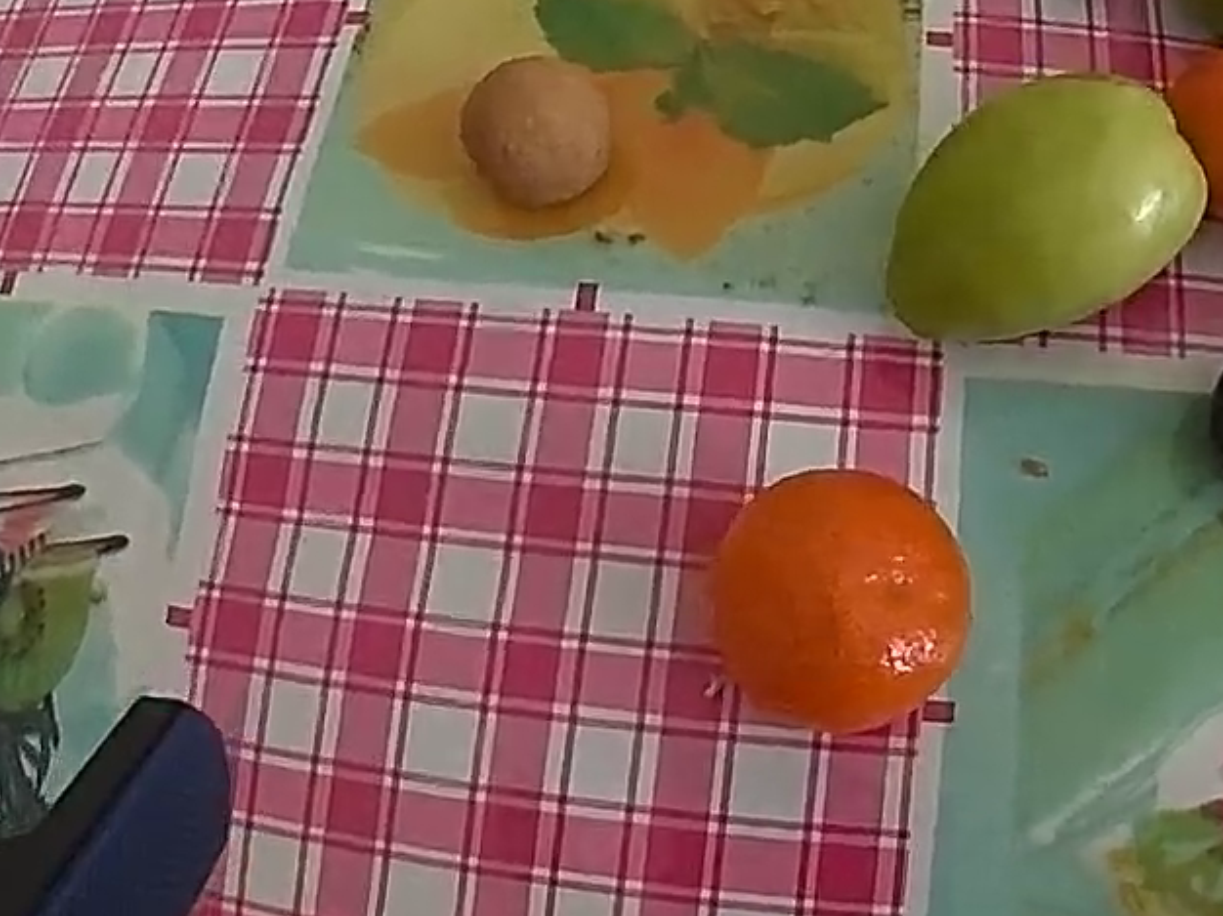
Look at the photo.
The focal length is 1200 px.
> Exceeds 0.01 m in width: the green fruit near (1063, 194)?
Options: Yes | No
Yes
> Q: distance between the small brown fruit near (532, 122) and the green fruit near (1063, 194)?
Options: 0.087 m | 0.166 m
0.087 m
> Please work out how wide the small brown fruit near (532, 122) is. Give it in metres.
0.025 m
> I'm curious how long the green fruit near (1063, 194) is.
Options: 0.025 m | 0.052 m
0.052 m
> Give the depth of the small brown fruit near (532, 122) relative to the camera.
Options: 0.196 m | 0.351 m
0.196 m
